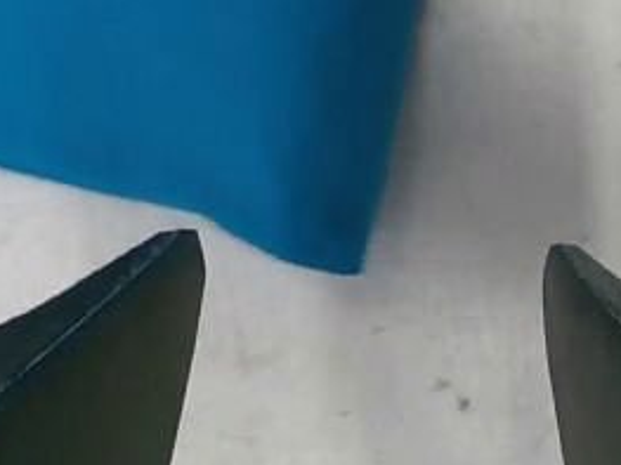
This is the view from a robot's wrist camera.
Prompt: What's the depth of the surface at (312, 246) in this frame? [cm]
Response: 21.5 cm

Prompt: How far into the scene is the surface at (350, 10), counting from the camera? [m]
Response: 0.197 m

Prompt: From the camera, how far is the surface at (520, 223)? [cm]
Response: 19.9 cm

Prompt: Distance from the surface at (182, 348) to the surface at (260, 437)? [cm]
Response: 9.2 cm

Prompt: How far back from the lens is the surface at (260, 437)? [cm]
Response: 23.5 cm

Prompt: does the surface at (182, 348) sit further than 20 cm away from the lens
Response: no

